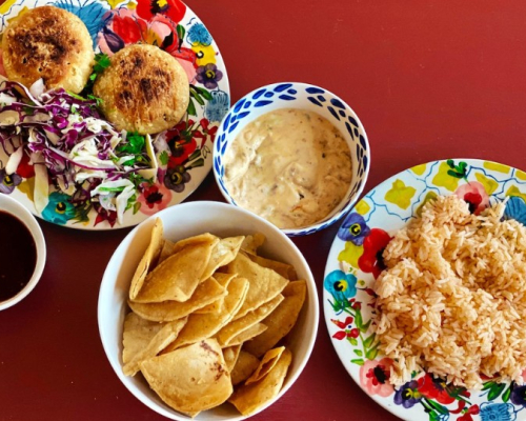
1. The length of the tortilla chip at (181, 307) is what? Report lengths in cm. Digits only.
6
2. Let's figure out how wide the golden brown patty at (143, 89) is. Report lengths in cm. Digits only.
8
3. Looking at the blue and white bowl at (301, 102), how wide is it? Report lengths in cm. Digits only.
12
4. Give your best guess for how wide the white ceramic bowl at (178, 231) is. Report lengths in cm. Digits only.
16
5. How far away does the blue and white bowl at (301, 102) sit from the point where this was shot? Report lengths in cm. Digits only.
73
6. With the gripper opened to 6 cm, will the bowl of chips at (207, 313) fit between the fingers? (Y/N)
N
